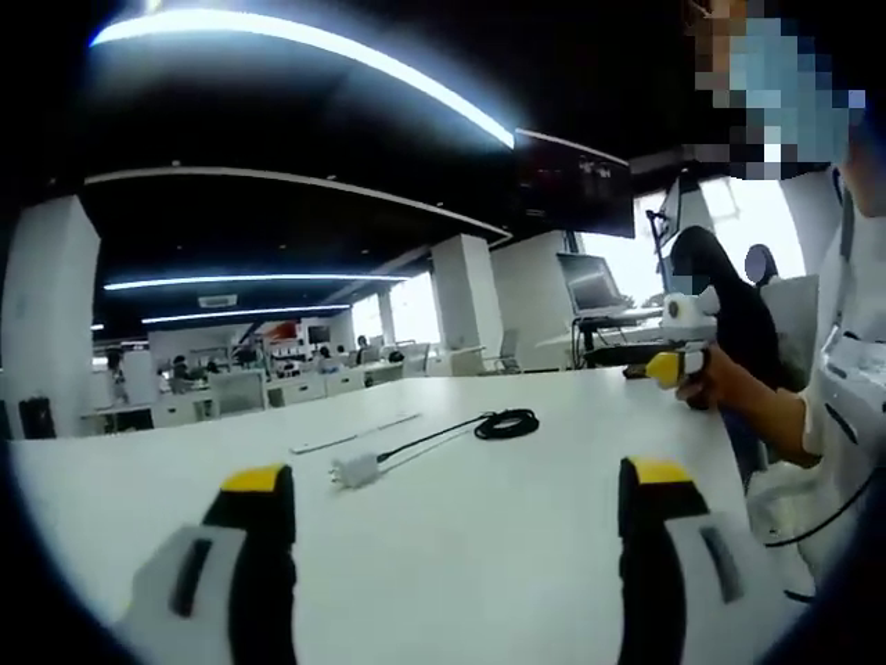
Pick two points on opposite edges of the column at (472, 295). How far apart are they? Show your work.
Physical span ≈ 99.6 cm
Opposite edges: (438, 300), (495, 292)
Apparent span = √((495 − 438)² + (300 − 292)²) = 58 px
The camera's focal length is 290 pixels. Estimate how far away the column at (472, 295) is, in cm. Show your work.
Distance from the camera = focal length × physical span / apparent span = 290 × 99.6 / 58 = 498.0 cm
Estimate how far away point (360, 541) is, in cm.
19.0
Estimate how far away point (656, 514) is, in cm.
5.8
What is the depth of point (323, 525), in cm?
21.2
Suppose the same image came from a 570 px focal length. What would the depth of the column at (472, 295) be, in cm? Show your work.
Distance from the camera = focal length × physical span / apparent span = 570 × 99.6 / 58 = 978.8 cm
